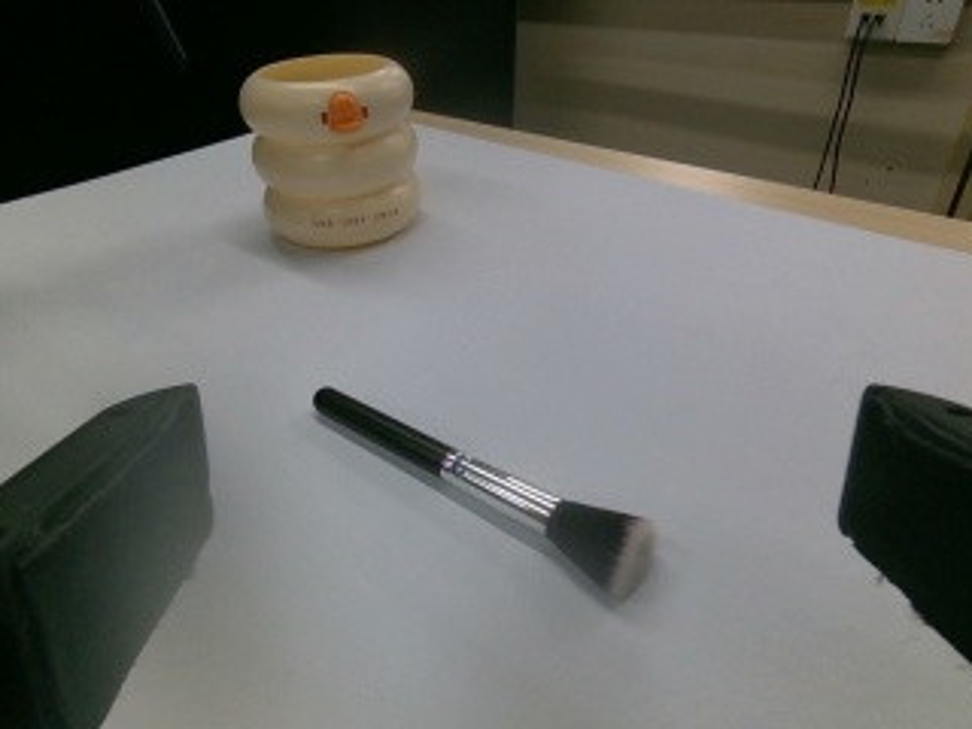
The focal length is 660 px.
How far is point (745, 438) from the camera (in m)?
0.249
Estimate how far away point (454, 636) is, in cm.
19.0
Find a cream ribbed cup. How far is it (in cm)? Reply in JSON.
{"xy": [332, 150], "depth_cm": 37.0}
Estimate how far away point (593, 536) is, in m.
0.197
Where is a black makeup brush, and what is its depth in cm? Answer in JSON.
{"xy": [490, 490], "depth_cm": 22.4}
